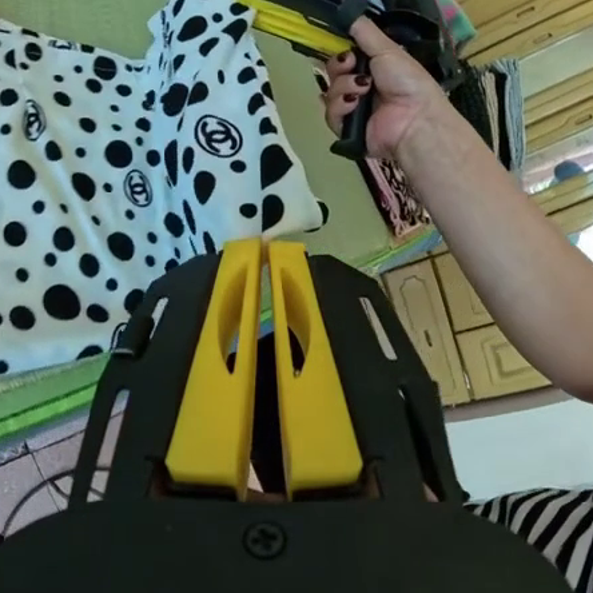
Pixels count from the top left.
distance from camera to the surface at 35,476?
Approx. 91.6 cm.
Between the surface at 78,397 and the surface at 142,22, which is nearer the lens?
The surface at 78,397.
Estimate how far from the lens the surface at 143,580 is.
Approx. 4.5 cm.
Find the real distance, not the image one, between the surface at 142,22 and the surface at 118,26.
Approx. 7.7 cm.
